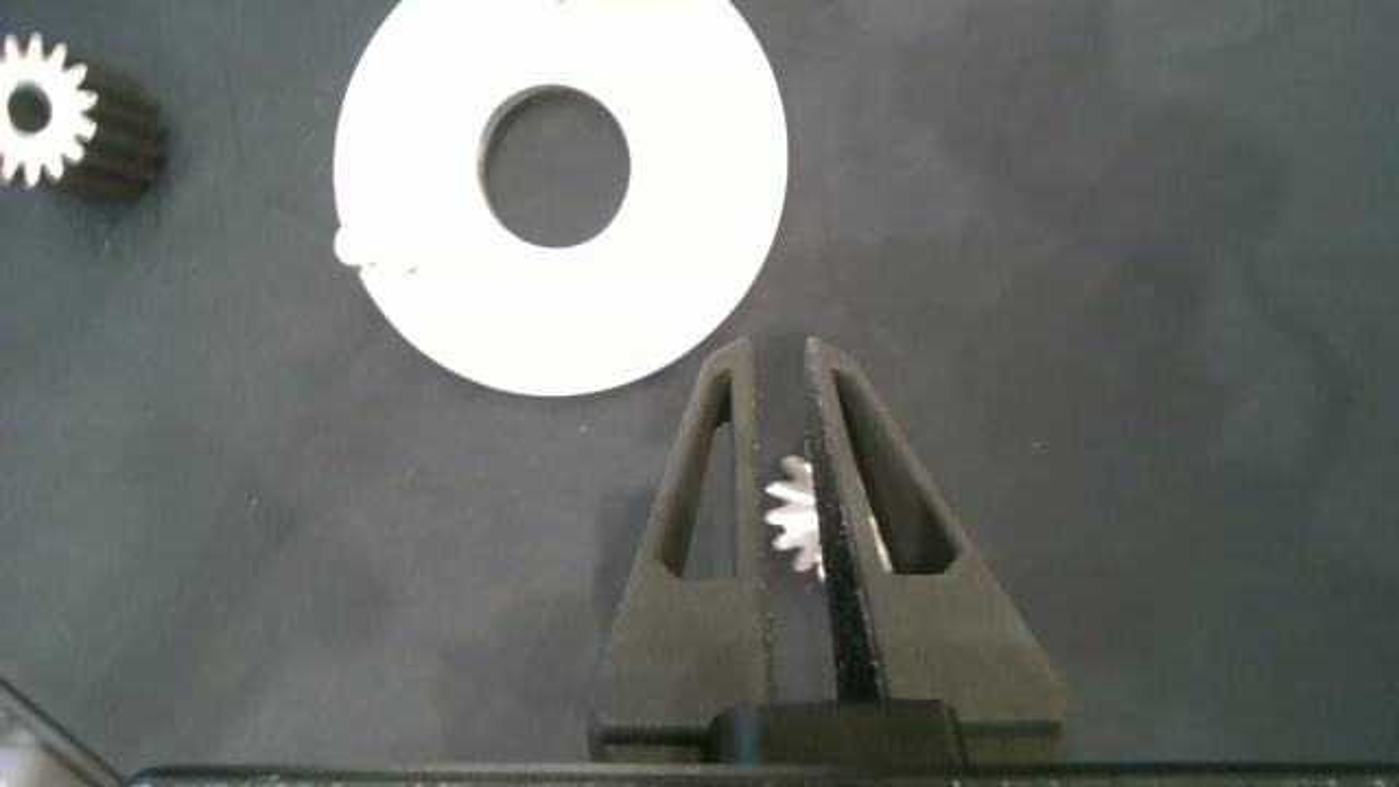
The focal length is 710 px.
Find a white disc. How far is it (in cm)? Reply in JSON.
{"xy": [700, 239], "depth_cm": 21.2}
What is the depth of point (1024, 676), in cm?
6.8
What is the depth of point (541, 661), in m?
0.231
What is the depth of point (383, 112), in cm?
22.0
